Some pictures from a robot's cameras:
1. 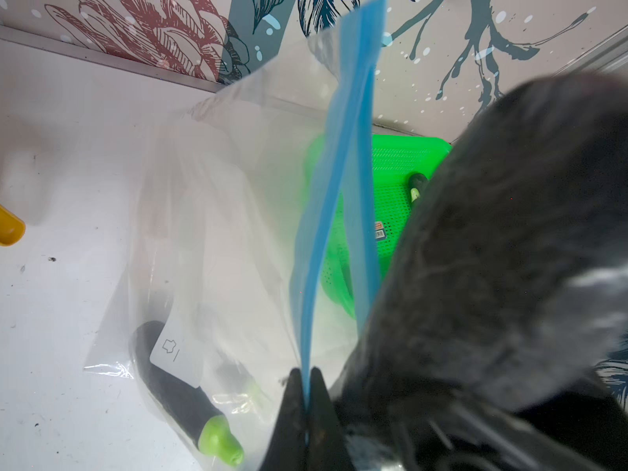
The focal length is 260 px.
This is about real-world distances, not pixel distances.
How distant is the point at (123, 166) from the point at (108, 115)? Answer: ~3 inches
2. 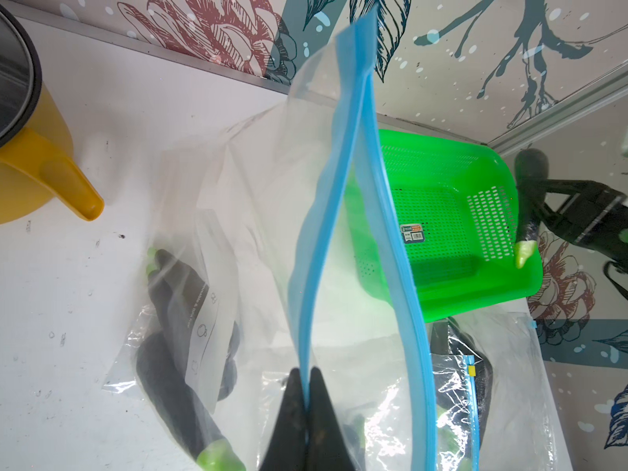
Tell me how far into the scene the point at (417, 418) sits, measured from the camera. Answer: ~4 inches
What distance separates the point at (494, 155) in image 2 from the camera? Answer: ~21 inches
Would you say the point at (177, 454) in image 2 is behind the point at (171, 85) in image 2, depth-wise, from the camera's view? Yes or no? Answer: No
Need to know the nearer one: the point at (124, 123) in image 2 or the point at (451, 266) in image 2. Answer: The point at (124, 123) in image 2
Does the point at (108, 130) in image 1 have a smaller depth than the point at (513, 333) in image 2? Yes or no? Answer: Yes
